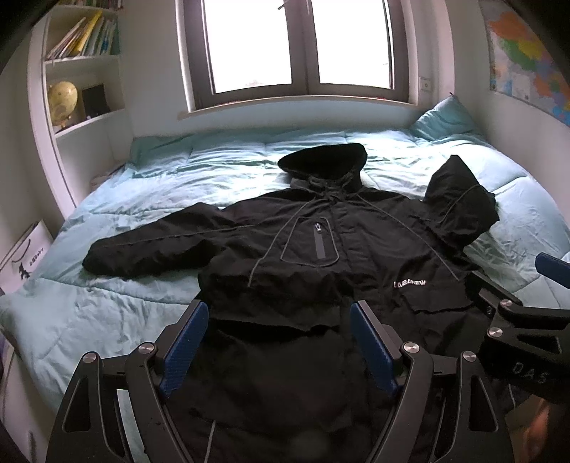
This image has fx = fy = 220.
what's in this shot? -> A dark hooded jacket is laid out on a quilted bed below a window, with black gripper parts in the foreground and shelves on the left.
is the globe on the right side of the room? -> No, the globe is on the shelves at the left.
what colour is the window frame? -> dark brown
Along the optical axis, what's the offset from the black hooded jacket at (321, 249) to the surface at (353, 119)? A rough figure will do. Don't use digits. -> Fifty-two centimetres
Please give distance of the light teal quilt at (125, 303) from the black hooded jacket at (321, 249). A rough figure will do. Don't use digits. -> Forty centimetres
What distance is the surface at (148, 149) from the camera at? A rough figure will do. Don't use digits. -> Ninety-six centimetres
